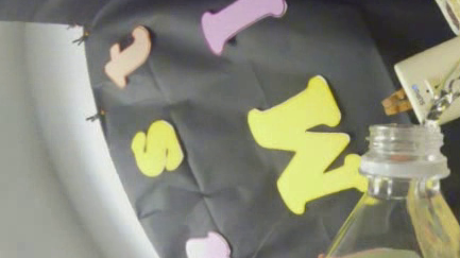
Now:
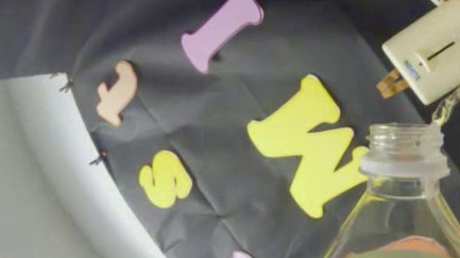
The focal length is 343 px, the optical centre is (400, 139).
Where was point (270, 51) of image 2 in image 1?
[285, 45]
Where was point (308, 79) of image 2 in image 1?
[316, 79]
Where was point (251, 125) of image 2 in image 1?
[252, 113]
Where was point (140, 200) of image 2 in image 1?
[128, 164]
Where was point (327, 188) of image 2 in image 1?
[313, 188]
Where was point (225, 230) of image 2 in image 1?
[205, 210]
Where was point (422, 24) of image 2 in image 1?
[437, 51]
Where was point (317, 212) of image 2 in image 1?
[298, 209]
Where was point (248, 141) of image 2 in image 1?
[245, 128]
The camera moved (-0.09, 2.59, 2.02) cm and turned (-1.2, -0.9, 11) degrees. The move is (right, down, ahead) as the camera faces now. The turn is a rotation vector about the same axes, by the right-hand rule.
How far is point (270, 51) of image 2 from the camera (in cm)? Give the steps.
In image 1: (285, 45)
Lens distortion: too large to triangulate
Depth ≈ 84.9 cm
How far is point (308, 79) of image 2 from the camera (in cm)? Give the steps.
In image 1: (316, 79)
Lens distortion: too large to triangulate
Depth ≈ 85.6 cm
